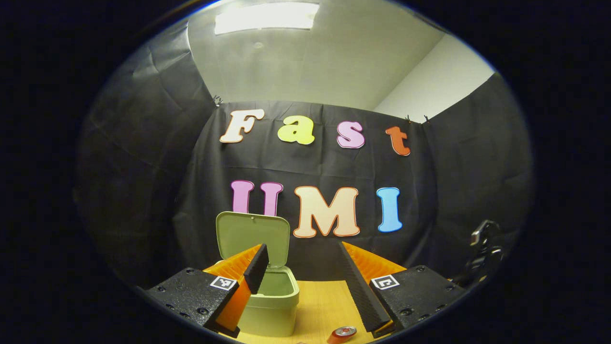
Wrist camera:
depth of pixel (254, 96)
roughly 201.4 cm
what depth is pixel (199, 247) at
roughly 62.3 cm
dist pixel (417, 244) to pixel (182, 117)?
roughly 160.6 cm
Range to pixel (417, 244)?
roughly 62.3 cm
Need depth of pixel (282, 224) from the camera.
roughly 38.1 cm
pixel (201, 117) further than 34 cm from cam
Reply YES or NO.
YES
